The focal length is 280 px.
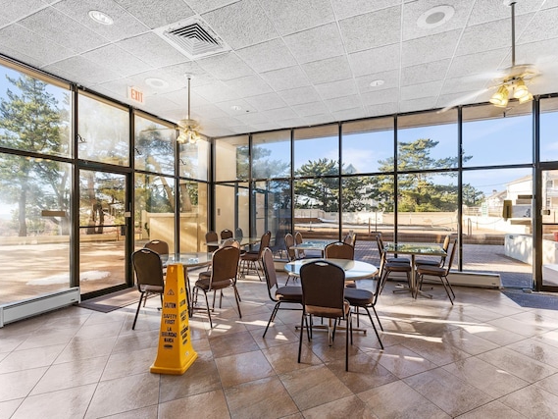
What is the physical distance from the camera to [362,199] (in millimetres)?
6377

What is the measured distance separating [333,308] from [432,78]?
12.8 feet

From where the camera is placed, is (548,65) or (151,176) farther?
(151,176)

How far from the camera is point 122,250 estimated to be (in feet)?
17.9

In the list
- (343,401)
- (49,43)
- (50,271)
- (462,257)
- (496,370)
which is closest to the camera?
(343,401)

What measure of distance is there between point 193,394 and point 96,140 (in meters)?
4.63

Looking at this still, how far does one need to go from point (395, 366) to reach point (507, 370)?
98cm

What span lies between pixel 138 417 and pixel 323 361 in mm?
1567

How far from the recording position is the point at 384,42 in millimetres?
3403

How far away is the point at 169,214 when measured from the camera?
661cm

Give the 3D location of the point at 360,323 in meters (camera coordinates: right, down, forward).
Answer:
(1.06, 1.48, 3.62)

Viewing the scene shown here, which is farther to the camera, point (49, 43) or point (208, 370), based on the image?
point (49, 43)

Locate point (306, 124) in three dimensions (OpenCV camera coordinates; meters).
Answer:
(0.66, -2.03, 6.66)

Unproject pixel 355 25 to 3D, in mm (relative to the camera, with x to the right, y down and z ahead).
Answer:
(849, -2042, 3084)

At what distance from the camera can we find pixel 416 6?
279 cm

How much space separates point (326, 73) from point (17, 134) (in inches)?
176

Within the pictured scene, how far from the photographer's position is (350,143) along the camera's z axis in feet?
21.0

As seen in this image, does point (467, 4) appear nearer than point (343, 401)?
No

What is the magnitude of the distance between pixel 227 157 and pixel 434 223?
213 inches

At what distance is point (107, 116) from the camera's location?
5.20m

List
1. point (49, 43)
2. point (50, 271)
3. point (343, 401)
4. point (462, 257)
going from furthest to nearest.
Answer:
point (462, 257), point (50, 271), point (49, 43), point (343, 401)

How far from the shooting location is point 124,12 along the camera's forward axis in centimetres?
290

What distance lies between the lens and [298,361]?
266 cm
